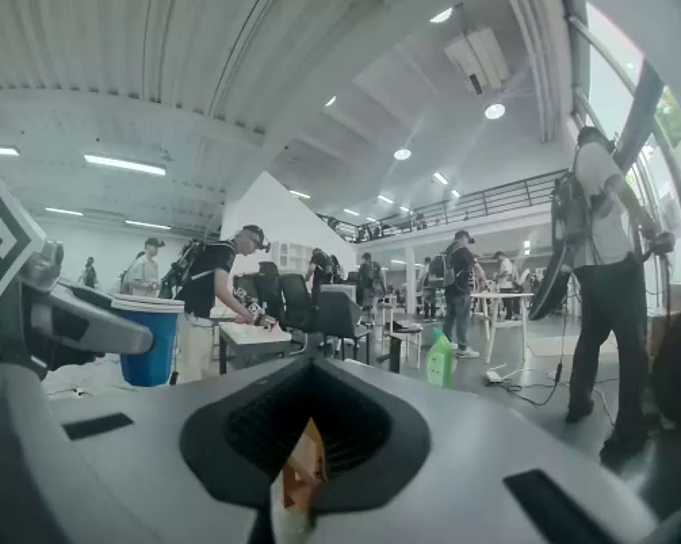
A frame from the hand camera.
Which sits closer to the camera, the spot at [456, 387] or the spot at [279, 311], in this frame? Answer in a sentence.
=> The spot at [456, 387] is nearer the lens.
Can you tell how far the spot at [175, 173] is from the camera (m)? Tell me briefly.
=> Depth: 2.54 metres.
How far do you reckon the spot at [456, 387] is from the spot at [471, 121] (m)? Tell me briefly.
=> Roughly 7.02 metres.
